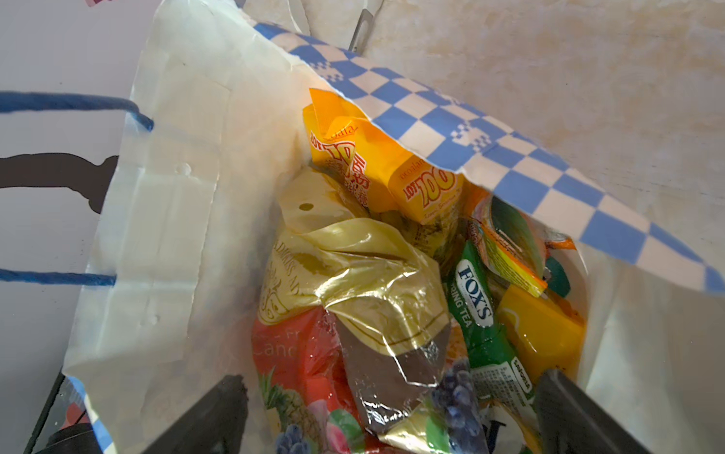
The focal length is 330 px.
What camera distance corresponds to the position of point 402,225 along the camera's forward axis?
8.59 inches

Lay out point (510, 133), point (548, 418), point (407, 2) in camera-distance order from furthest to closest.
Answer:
point (407, 2) > point (510, 133) > point (548, 418)

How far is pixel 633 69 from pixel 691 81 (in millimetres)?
46

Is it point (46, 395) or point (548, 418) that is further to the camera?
point (46, 395)

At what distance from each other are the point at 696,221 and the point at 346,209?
28.8 cm

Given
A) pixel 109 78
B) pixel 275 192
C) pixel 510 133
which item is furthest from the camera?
pixel 109 78

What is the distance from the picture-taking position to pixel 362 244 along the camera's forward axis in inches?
6.91

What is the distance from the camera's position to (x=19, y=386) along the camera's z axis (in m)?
0.619

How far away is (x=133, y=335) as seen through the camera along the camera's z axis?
0.594 ft

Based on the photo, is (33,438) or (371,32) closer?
(371,32)

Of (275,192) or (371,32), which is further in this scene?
(371,32)

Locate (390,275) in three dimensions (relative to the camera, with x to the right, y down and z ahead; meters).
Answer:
(0.015, 0.022, 0.169)

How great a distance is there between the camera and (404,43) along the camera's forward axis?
1.366 feet

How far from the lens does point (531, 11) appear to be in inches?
13.39

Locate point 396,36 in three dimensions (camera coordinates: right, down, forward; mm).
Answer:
(47, -243, 424)

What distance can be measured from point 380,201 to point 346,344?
0.260 feet

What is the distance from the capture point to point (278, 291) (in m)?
0.199

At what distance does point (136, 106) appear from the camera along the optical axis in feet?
0.563

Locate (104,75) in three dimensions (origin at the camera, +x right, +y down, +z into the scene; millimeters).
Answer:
(-412, -230, 548)

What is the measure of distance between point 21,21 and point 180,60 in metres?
0.489

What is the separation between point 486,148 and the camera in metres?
0.101

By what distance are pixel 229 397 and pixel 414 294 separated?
96 millimetres

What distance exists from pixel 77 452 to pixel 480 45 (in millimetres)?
594
